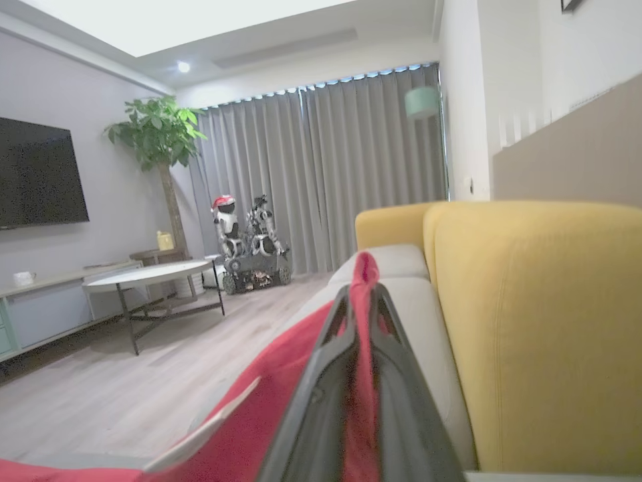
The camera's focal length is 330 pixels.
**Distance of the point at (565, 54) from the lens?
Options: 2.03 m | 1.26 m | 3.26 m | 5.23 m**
1.26 m

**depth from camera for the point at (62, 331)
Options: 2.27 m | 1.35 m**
2.27 m

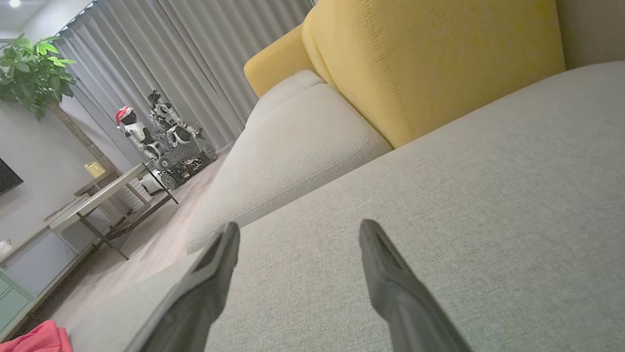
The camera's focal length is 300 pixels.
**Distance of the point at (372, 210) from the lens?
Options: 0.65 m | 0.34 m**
0.34 m

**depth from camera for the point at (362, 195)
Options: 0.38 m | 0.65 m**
0.38 m

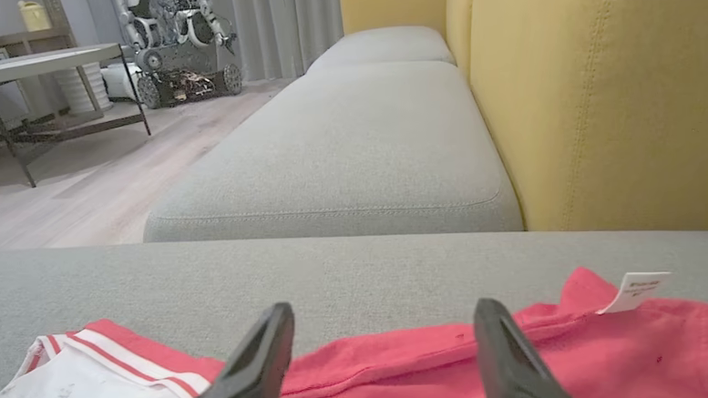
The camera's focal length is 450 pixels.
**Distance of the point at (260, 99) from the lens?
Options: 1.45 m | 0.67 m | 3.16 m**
3.16 m

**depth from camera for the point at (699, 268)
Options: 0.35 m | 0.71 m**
0.35 m

